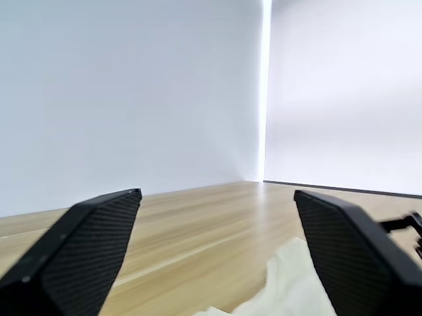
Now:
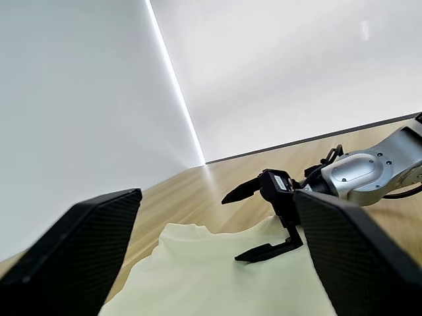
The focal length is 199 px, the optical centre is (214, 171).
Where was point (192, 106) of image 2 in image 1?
[271, 123]
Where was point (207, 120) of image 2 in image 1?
[281, 140]
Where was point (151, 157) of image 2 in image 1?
[217, 158]
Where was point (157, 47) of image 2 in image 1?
[259, 59]
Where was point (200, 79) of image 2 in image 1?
[290, 99]
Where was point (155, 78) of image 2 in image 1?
[247, 87]
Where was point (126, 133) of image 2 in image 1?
[205, 130]
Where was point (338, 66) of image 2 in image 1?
out of view
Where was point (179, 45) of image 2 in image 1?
[280, 62]
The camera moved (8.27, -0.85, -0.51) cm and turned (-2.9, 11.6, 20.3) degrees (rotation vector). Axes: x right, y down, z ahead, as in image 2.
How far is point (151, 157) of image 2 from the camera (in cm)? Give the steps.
In image 1: (217, 158)
Lens distortion: small
With the camera's turn undone = (217, 158) rotated by (2.9, -11.6, -20.3) degrees = (170, 155)
Disparity in x = 170 - 151 = 19 px
Pixels from centre = 170 - 214 = -44 px
Depth = (focal length · move right - pixels from centre · move ahead) / disparity = (199 · 8.27 - (-44) · (-0.51)) / 19 = (1645.73 - 22.44) / 19 = 1623.29 / 19 = 85.4 cm
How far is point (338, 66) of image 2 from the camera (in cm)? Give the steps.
In image 1: out of view, so can't triangulate
Depth ≈ 71.2 cm
